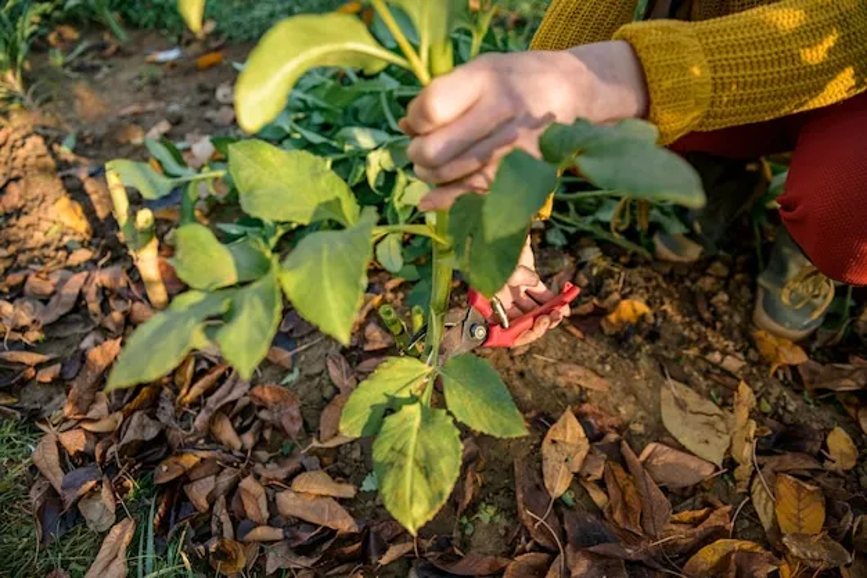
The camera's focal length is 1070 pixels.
Q: Let's figure out how wide the pruning shear near <492, 323> is. Tell me briefly.
A: The pruning shear near <492, 323>: about 52 mm.
Q: How far should the jaws open to grab the grey shoe near <791, 293>? Answer in a sentence.
A: I'd estimate 91 mm.
Q: distance from the grey shoe near <791, 293> to the pruning shear near <492, 323>? Tell me briefly.
A: Somewhere around 455 mm.
Q: Please report the distance between the lens and the pruning shear near <492, 323>. Answer in a sentence.
A: I'd estimate 970 mm.
